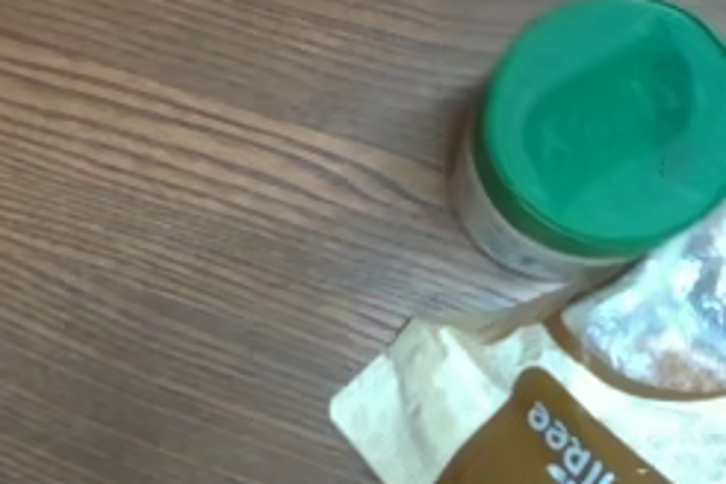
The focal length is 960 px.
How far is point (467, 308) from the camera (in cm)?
31.8
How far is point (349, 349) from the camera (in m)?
0.321
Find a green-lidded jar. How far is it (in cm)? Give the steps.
Pixel: (603, 149)
Endpoints: (508, 52), (684, 228)
Apparent span = sqrt((684 - 508)^2 + (228 - 52)^2) = 249 px
True span: about 5.9 cm
Depth = focal length * true span / apparent span = 960 * 5.9 / 249 = 22.7 cm
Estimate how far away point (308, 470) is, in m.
0.318
